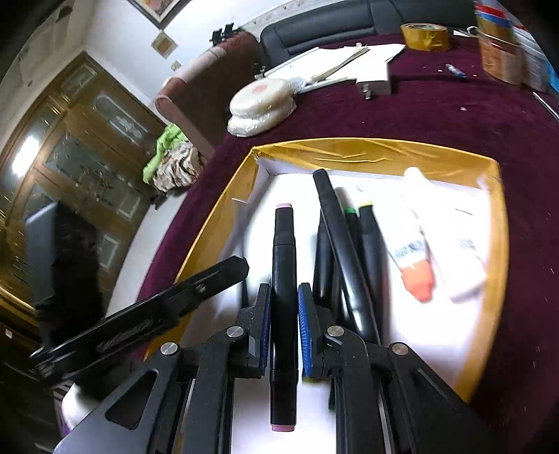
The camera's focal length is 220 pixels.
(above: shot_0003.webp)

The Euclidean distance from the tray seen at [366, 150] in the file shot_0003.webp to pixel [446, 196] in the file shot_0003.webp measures 3 in.
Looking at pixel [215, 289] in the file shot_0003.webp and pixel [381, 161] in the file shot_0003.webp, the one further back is pixel [381, 161] in the file shot_0003.webp.
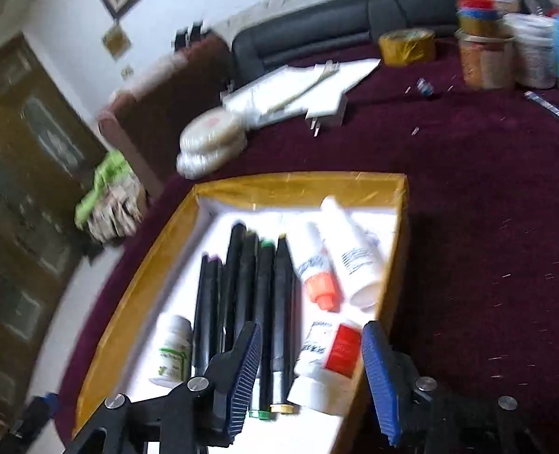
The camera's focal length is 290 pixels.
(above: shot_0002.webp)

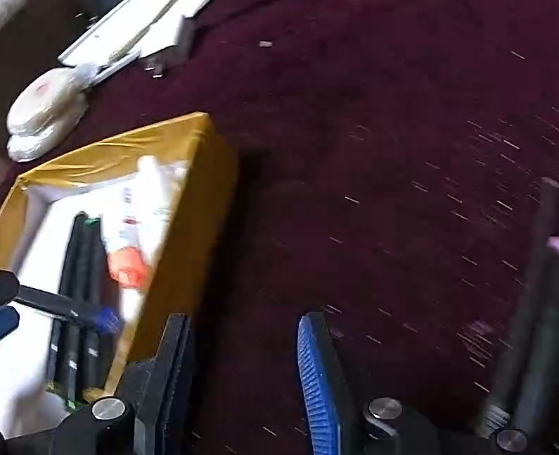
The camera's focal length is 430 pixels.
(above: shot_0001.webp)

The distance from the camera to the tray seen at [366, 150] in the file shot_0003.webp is 6 in.
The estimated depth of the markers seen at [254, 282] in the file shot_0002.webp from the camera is 9 in.
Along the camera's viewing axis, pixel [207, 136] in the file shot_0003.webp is 45 in out.
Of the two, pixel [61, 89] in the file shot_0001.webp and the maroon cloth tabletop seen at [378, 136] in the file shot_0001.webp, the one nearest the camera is the maroon cloth tabletop seen at [378, 136] in the file shot_0001.webp.
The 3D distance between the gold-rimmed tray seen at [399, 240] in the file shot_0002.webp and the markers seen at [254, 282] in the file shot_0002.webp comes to 5 in.
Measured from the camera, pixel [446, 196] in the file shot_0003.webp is 5 in away.
